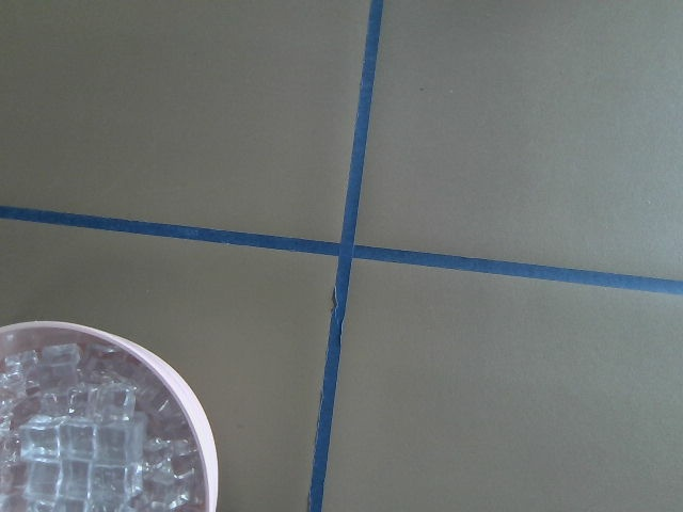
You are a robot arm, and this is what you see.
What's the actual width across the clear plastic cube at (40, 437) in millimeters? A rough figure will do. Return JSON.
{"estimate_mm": 26}
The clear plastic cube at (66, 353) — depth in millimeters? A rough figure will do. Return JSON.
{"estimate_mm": 330}
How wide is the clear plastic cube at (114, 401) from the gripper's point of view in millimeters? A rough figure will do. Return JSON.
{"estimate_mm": 29}
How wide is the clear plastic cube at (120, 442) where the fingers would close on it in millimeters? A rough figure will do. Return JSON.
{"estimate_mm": 30}
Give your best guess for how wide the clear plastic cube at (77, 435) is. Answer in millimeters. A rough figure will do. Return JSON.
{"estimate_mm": 22}
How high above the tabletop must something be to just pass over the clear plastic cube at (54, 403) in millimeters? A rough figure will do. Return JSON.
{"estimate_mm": 56}
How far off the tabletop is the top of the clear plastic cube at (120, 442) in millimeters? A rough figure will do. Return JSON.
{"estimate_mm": 62}
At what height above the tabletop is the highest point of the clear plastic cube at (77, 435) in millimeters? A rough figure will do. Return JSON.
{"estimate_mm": 63}
